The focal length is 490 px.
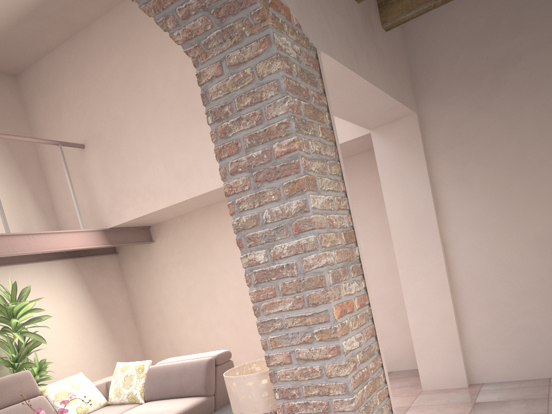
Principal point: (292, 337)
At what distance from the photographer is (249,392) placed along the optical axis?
2.41 metres

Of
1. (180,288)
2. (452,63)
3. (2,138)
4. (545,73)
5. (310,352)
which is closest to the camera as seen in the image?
(310,352)

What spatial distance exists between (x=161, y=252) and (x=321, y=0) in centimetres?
438

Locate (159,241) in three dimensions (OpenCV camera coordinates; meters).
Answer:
(-1.70, -1.24, 6.27)

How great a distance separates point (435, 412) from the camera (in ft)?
12.1

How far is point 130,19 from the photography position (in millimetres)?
4904

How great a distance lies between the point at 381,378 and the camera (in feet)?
7.90

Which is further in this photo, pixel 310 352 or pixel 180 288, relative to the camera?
pixel 180 288

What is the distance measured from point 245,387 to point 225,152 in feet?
3.58

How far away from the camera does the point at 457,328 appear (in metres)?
4.05

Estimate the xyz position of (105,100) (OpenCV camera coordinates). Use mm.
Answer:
(-2020, -2565, 5288)

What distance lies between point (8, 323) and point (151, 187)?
199 cm

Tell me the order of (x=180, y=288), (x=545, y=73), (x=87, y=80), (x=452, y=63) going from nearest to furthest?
1. (x=545, y=73)
2. (x=452, y=63)
3. (x=87, y=80)
4. (x=180, y=288)

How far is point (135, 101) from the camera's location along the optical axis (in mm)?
5107

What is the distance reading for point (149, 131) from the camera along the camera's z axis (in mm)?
5113

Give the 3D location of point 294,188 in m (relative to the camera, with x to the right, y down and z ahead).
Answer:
(0.01, -0.61, 1.98)

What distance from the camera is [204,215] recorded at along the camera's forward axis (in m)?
5.85

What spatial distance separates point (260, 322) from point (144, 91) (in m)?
3.98

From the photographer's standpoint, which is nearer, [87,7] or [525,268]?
[525,268]

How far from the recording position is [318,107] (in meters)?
2.18

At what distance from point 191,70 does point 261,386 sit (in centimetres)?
374

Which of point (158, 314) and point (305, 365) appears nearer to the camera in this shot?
point (305, 365)

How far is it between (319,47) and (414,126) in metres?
1.79
